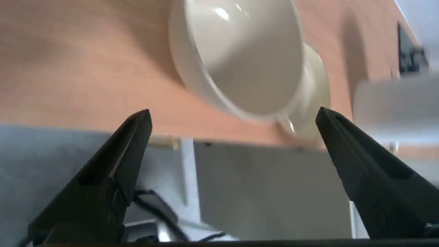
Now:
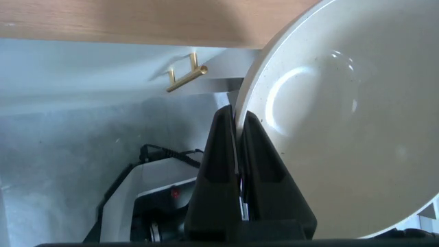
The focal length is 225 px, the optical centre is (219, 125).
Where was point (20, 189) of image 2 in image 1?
out of view
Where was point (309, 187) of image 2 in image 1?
out of view
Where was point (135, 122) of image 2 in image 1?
[89, 151]
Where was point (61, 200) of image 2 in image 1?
out of view
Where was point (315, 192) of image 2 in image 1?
out of view
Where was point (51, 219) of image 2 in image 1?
out of view
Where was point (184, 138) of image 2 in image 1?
[138, 176]
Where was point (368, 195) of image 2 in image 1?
out of view
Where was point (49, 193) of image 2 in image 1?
out of view
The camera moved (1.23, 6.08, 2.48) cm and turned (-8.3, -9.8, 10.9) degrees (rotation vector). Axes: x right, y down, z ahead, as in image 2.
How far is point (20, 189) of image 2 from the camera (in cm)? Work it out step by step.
Same point in image 1: out of view, so can't triangulate
Estimated depth ≈ 72.0 cm
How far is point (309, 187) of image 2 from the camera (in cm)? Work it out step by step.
Same point in image 1: out of view, so can't triangulate
Estimated depth ≈ 18.8 cm
